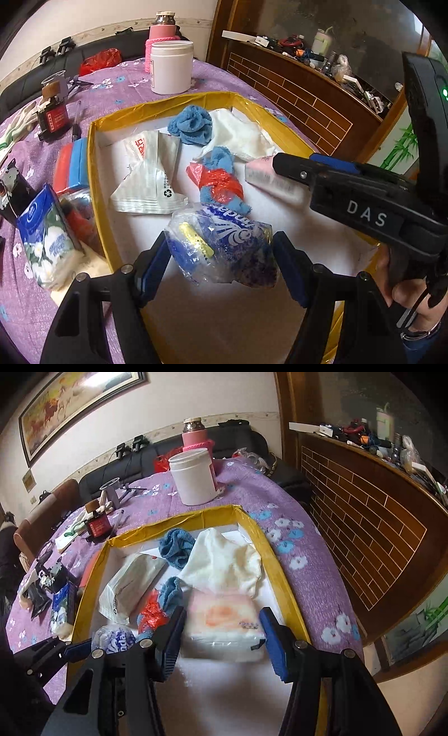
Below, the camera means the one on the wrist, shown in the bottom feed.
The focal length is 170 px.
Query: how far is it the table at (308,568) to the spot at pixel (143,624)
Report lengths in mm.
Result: 181 millimetres
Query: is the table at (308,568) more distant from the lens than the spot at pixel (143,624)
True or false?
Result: true
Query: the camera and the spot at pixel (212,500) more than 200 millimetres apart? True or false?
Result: true
